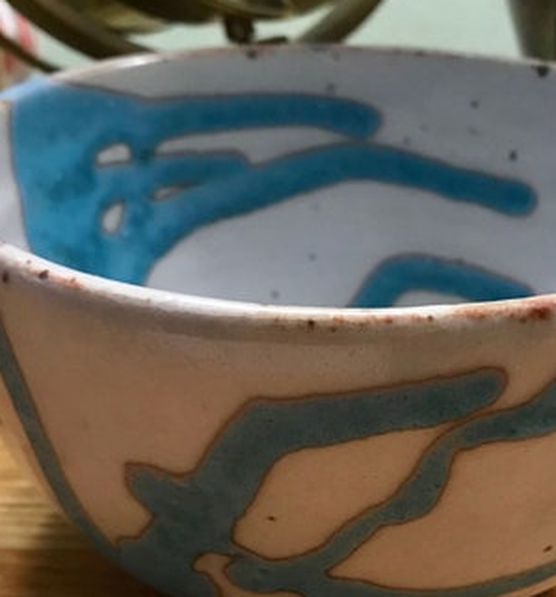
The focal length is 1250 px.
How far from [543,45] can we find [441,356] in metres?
0.25

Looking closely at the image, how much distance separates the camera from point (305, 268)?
0.43 metres

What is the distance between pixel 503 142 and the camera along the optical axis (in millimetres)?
403

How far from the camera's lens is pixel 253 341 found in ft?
0.70

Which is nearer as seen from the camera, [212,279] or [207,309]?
[207,309]

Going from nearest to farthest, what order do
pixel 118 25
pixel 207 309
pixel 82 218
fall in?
pixel 207 309 → pixel 82 218 → pixel 118 25

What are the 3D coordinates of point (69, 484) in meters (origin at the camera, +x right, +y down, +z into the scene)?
(-0.04, 0.04, 0.26)

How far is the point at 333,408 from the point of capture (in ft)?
0.71

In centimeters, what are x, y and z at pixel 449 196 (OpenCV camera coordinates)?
(6, -3, 42)

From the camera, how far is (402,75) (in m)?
0.41

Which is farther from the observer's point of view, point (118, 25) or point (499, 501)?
point (118, 25)

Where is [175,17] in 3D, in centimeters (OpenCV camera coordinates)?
(-4, -10, 46)

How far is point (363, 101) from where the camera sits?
0.41 m

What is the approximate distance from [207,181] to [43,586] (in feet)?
0.50

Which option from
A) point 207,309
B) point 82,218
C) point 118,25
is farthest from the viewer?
point 118,25

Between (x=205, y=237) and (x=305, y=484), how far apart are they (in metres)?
0.20

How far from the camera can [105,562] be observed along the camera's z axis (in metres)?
0.32

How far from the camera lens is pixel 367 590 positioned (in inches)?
9.7

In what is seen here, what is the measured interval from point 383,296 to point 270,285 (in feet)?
0.13

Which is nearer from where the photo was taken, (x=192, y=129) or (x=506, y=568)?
(x=506, y=568)

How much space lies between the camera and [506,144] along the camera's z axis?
40 cm

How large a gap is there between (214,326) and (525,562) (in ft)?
0.28
